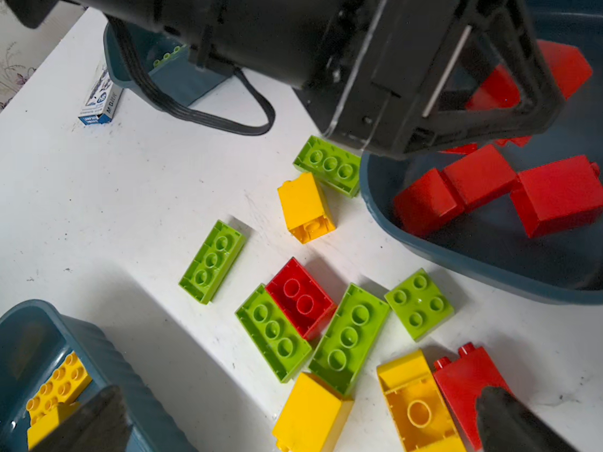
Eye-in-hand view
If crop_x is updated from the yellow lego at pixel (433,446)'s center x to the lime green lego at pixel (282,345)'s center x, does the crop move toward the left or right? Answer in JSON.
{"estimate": "left"}
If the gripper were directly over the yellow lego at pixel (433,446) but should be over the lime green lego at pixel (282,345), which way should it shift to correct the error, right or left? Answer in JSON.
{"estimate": "left"}
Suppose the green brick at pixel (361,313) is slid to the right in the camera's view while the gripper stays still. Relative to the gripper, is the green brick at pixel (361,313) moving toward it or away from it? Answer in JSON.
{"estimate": "away from it"}
